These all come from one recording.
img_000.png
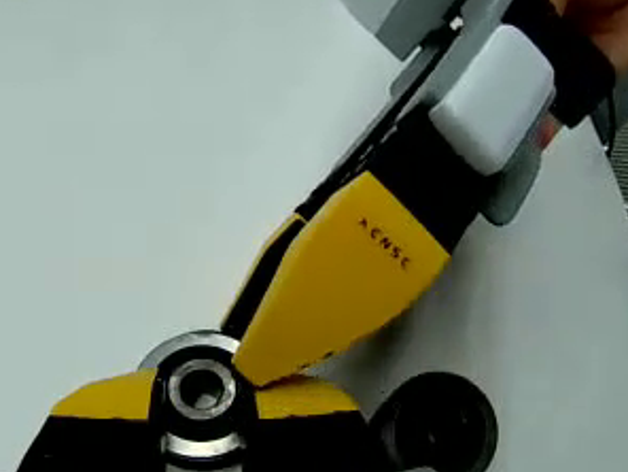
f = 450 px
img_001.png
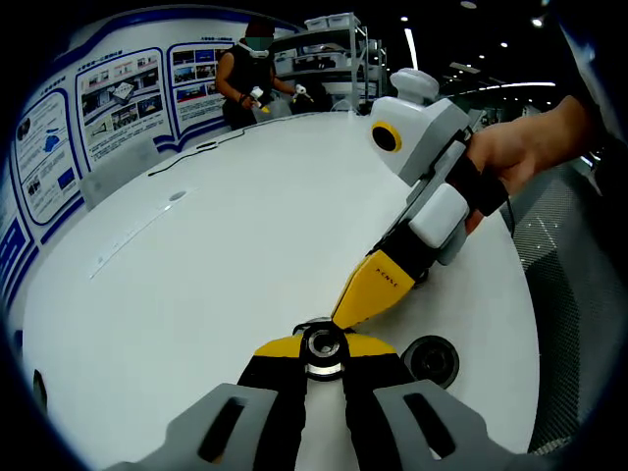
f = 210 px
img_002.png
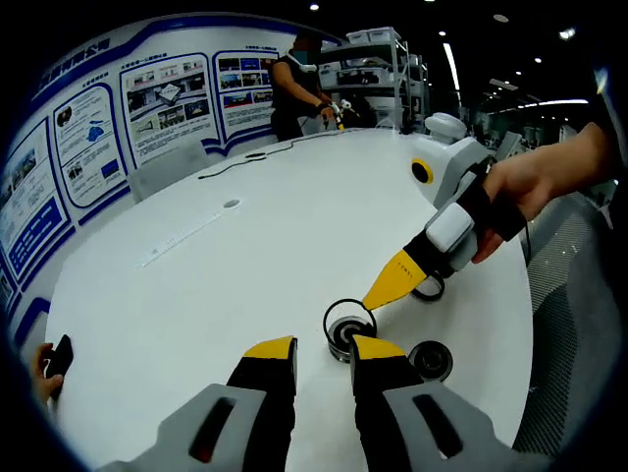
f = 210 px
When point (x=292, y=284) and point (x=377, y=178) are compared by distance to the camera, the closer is point (x=292, y=284).
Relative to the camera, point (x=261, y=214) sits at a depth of 0.395 meters.
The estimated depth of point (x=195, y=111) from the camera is 1.497 meters.
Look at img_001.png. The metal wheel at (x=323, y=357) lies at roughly 0.114 meters from the camera.
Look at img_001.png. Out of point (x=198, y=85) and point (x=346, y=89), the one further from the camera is point (x=346, y=89).
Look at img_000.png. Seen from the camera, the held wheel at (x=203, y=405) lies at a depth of 0.125 meters.
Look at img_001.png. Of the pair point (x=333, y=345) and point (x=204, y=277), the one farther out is point (x=204, y=277).
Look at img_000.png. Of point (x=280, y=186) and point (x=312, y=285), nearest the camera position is point (x=312, y=285).
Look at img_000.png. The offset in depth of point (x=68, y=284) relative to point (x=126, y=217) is -0.026 meters.
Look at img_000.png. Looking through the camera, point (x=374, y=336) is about 0.167 meters away.
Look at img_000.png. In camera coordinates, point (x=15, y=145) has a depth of 0.201 meters.
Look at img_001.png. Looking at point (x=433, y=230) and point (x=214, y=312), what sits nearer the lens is point (x=433, y=230).
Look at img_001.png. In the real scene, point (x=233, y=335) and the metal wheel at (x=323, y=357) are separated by 0.076 meters, point to point.
